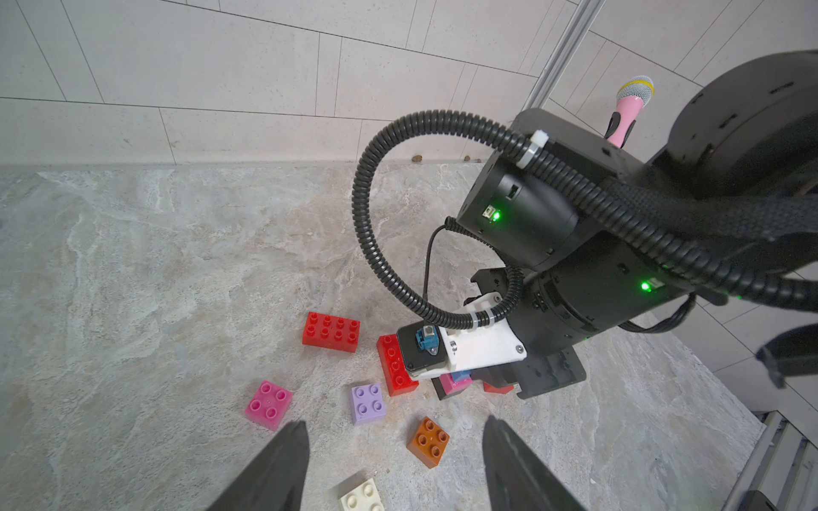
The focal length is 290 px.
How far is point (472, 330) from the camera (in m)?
0.20
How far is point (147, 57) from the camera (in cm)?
37.1
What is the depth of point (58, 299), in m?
0.29
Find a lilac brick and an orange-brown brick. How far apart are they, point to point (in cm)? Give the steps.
Lilac brick: pixel (367, 398), depth ≈ 29.4 cm
Orange-brown brick: pixel (430, 440), depth ≈ 28.6 cm
Gap in the image plane ≈ 7.3 cm
Depth gap = 29.4 − 28.6 = 0.8 cm
Straight-line distance = √(gap in the image plane² + depth gap²) = √(7.3² + 0.8²) = 7.3 cm
